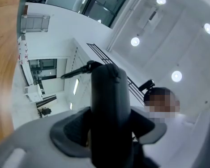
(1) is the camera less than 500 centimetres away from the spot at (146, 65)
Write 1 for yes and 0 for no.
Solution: 1
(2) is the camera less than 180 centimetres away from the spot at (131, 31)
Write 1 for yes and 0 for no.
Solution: 0
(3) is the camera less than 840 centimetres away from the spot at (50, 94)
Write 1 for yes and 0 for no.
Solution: 1
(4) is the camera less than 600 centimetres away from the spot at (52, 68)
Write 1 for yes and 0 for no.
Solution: 1
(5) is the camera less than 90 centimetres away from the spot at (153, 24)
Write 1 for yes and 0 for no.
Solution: 0
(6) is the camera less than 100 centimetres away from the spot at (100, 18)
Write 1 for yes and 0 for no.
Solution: 0
